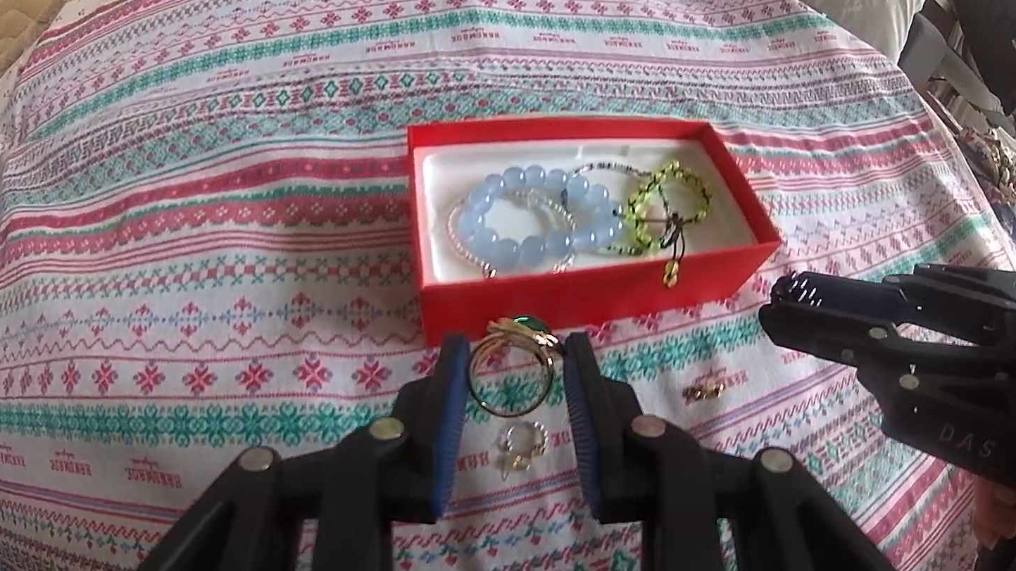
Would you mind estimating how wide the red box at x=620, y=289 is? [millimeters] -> I'd say 109 mm.
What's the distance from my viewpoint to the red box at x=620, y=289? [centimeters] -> Maybe 19.2 cm.
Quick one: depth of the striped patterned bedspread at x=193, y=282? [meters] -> Its depth is about 0.180 m.
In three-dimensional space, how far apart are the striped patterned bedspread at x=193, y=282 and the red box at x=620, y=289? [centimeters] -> Roughly 21.4 cm.
